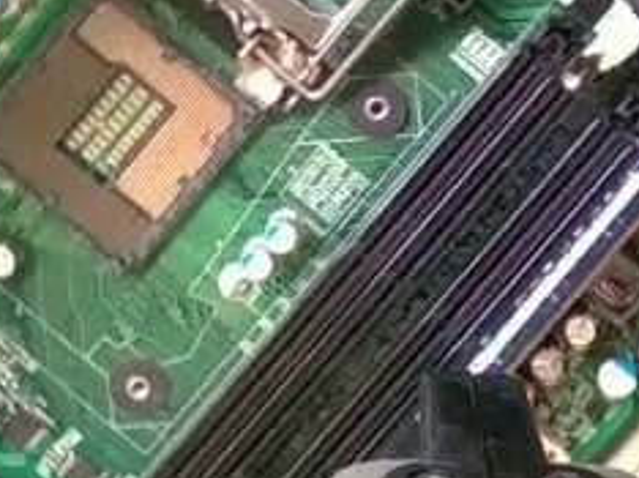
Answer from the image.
the empty processor socket located at (137, 116) grip opening: 4 cm
range to the empty processor socket located at (137, 116): 21 cm
